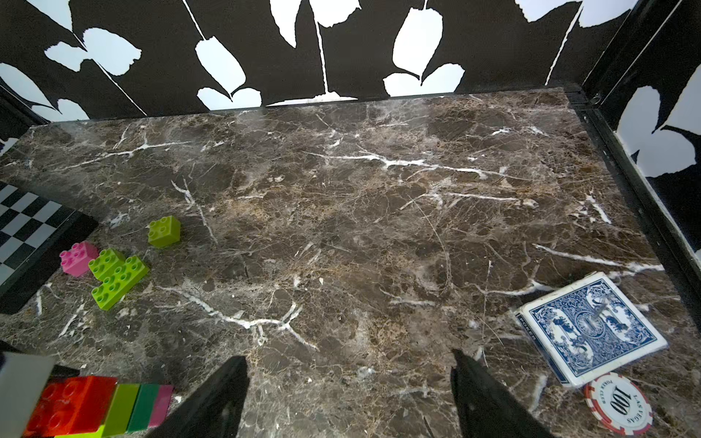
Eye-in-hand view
Q1. Please estimate how far the pink brick at <77, 257> lies ahead of the gripper tips along its pointing axis. (Unit: inches)
A1. 8 inches

Q2. Please estimate how far the lime brick at <164, 230> lies ahead of the gripper tips along its pointing axis. (Unit: inches)
A2. 9 inches

Q3. Please estimate how far the poker chip at <618, 403> lies ahead of the gripper tips along its pointing axis. (Unit: inches)
A3. 2 inches

Q4. Please estimate how far the blue card deck at <590, 329> lies ahead of the gripper tips along its pointing axis. (Unit: inches)
A4. 4 inches

Q5. Lateral shift needed to align the end effector with the blue card deck at <590, 329>? (Unit: inches)
A5. 9 inches to the right

Q6. For alignment with the poker chip at <618, 403>, is a rightward move of the end effector required?
A6. yes

Q7. How far across, left or right, is the lime brick at <164, 230> from the jaws? (Unit: inches)
A7. 10 inches to the left

Q8. Does the pink brick at <77, 257> lie left or right of the jaws?
A8. left

